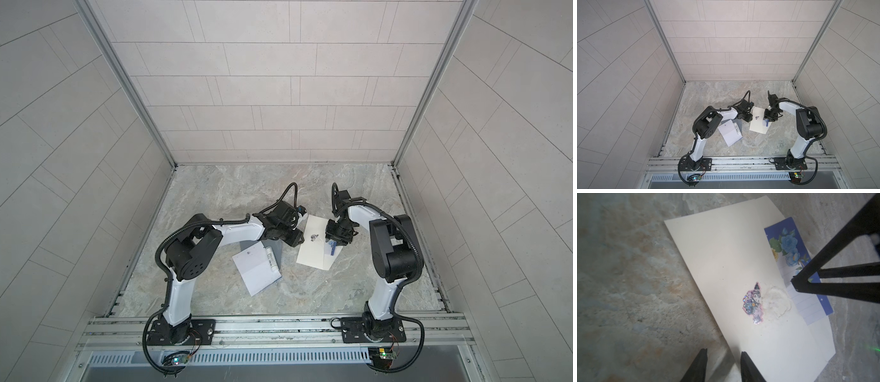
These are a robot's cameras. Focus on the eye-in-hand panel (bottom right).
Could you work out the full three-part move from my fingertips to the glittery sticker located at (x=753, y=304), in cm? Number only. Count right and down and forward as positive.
3.3, -2.8, 3.5
